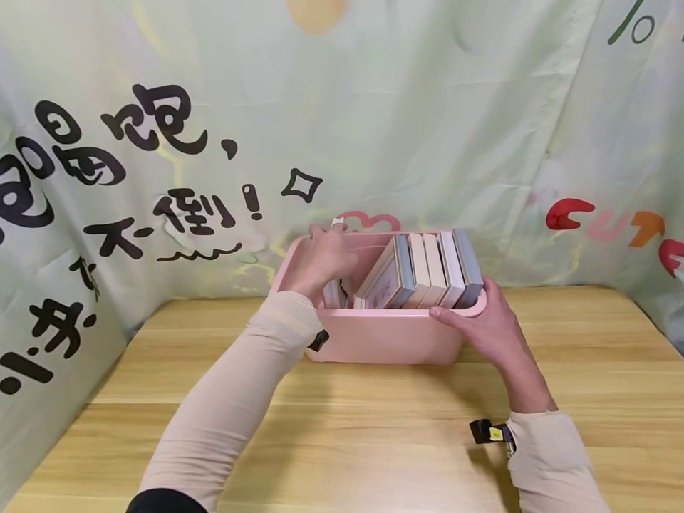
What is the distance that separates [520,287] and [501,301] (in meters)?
0.30

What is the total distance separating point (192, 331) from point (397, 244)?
1.523 feet

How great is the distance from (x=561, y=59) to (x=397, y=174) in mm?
251

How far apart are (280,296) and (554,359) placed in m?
0.47

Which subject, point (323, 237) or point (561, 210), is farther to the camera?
point (561, 210)

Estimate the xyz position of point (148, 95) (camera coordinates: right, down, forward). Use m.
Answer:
(-0.263, -0.243, 0.466)

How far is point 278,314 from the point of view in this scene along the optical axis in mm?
363

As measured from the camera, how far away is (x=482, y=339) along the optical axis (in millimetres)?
397

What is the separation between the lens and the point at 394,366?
0.57 meters

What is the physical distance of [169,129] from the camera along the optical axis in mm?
500

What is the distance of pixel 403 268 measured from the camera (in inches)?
20.12

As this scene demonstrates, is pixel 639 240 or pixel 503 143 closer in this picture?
pixel 503 143

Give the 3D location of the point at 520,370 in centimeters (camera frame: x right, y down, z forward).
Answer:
(20.2, 14.3, 37.0)

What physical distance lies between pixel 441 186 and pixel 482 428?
1.273 feet

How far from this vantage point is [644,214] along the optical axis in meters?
0.52

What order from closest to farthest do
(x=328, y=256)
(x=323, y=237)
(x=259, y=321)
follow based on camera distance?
(x=259, y=321) → (x=328, y=256) → (x=323, y=237)

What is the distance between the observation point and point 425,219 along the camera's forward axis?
0.60 m

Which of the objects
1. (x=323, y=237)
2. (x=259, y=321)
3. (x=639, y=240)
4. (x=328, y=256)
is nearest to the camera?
(x=259, y=321)

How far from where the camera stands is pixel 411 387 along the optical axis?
1.751 ft

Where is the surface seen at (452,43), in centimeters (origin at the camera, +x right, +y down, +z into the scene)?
(13.3, -28.3, 39.5)

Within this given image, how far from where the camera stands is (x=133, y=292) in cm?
68.9

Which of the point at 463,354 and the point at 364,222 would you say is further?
the point at 364,222

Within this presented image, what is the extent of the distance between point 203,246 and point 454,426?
0.55 meters
